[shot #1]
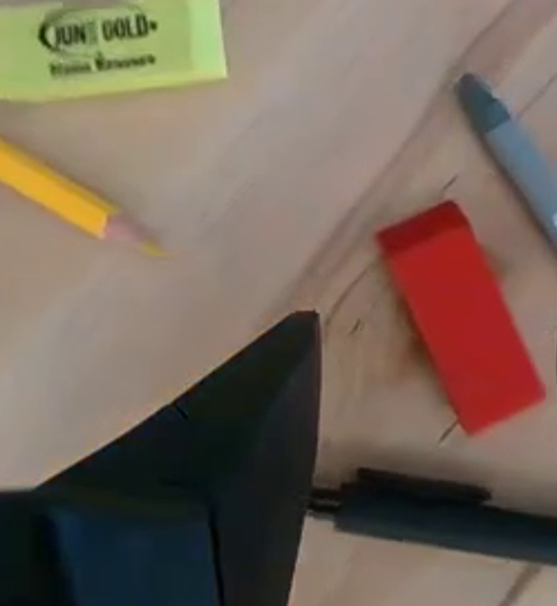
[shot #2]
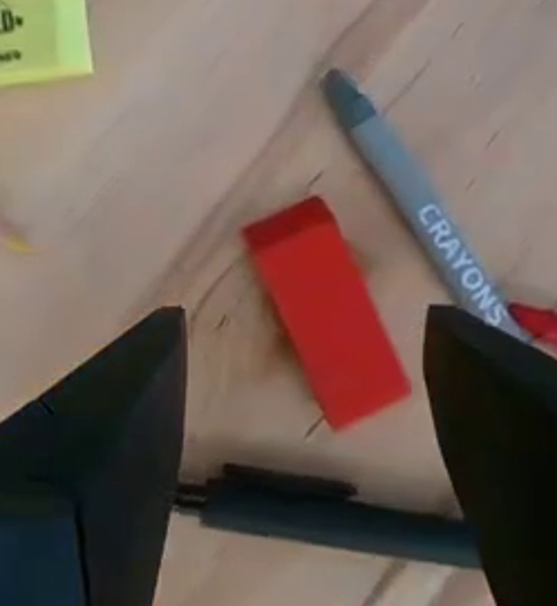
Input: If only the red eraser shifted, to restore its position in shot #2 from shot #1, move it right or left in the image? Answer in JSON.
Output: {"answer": "left"}
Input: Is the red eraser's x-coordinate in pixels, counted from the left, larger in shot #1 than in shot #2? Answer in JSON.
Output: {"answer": "yes"}
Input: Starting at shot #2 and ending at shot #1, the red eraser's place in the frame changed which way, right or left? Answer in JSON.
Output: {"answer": "right"}
